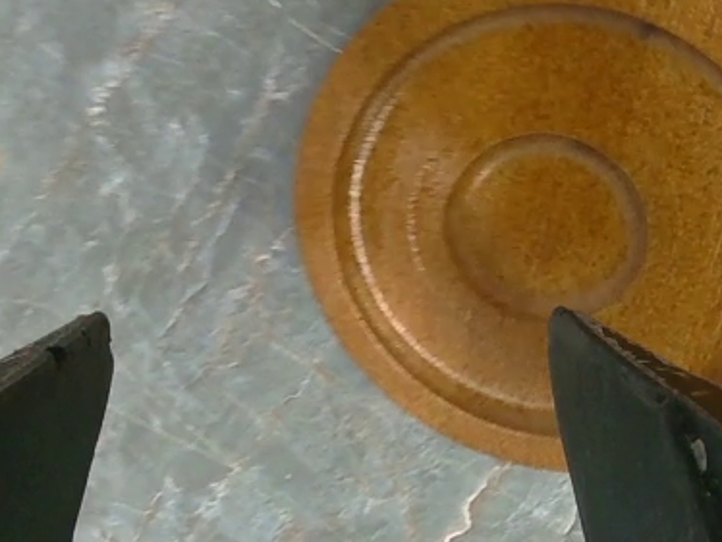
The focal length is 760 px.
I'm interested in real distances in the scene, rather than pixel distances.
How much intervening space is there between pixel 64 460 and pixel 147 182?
93 millimetres

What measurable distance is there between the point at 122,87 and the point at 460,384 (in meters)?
0.113

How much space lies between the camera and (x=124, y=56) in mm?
187

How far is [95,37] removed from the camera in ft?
0.619

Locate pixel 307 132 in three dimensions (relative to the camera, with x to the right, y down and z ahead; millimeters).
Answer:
(-12, -30, 163)

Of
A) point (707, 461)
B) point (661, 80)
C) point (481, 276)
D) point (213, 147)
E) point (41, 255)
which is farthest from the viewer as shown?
point (41, 255)

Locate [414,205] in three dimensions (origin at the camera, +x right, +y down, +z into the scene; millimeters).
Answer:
(11, -14, 163)

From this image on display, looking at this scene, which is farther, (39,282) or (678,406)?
(39,282)

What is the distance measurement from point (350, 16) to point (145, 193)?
7.7 centimetres

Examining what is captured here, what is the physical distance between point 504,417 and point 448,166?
5.8 cm

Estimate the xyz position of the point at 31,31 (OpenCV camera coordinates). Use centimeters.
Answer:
(-8.8, -6.4, 19.6)

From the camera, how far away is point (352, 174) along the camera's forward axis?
0.163m

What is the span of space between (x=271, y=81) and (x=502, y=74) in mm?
57

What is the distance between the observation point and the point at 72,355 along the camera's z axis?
0.416 ft

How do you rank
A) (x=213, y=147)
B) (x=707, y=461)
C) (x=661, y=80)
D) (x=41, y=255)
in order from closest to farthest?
(x=707, y=461)
(x=661, y=80)
(x=213, y=147)
(x=41, y=255)

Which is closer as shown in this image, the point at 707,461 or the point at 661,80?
the point at 707,461

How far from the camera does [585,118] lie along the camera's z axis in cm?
14.3

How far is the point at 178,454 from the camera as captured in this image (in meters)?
0.234

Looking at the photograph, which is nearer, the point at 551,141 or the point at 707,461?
the point at 707,461

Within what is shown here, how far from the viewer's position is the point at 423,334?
0.174 metres

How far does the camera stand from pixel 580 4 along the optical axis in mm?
134

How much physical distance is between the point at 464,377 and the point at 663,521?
76 millimetres

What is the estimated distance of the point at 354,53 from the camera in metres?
0.152
